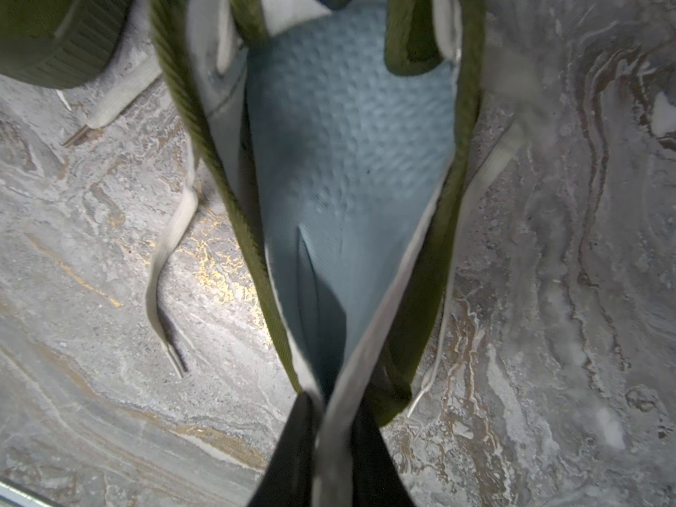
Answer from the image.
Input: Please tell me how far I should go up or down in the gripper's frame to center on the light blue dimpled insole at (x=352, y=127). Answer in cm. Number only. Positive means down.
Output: -7.7
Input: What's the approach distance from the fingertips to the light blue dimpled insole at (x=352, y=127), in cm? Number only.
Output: 6.2
